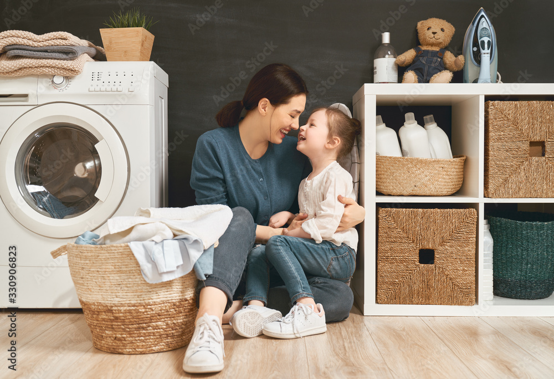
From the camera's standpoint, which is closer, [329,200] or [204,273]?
[204,273]

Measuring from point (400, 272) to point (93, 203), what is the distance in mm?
1166

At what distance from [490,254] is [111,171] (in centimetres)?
144

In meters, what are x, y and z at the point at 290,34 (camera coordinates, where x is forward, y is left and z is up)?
(1.88, -0.06, 0.71)

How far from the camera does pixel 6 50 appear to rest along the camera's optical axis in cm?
149

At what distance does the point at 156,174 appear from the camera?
161 cm

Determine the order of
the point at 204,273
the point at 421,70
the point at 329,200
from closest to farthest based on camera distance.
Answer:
the point at 204,273 → the point at 329,200 → the point at 421,70

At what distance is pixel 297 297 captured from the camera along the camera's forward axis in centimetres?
131

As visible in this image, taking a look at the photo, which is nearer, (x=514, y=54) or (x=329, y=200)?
(x=329, y=200)

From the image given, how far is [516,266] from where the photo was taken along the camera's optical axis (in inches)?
60.0

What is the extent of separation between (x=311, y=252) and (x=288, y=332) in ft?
0.91

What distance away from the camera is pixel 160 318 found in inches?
44.8

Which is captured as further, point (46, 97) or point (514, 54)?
point (514, 54)

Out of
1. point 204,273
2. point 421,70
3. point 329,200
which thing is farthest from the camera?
point 421,70

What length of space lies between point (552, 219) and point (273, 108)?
3.93 ft

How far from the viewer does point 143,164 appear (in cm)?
154

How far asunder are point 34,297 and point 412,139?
1.54 metres

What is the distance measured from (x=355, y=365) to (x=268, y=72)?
1.02 meters

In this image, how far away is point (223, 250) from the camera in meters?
1.23

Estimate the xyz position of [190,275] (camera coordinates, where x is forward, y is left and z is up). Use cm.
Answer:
(117, 24, -24)

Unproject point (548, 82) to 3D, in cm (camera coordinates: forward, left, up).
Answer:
(189, -124, 49)

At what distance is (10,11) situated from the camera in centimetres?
188

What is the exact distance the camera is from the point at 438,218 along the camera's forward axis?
1.49 metres
